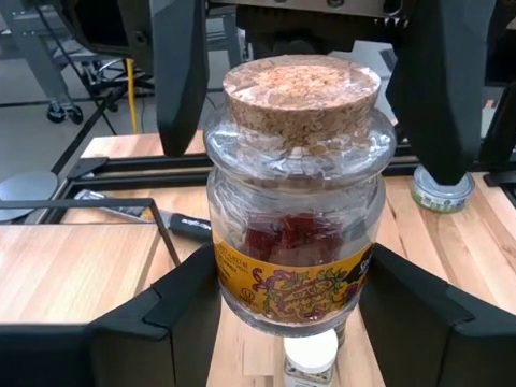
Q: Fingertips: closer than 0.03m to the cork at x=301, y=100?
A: No.
